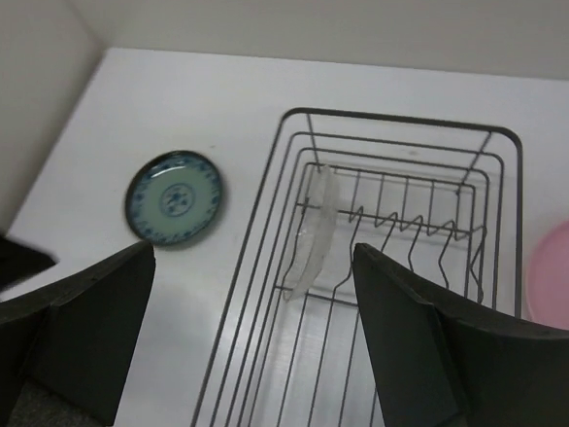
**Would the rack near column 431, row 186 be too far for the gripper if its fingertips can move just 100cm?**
No

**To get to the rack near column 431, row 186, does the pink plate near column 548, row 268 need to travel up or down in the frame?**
Up

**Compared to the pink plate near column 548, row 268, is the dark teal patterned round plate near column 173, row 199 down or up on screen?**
Up

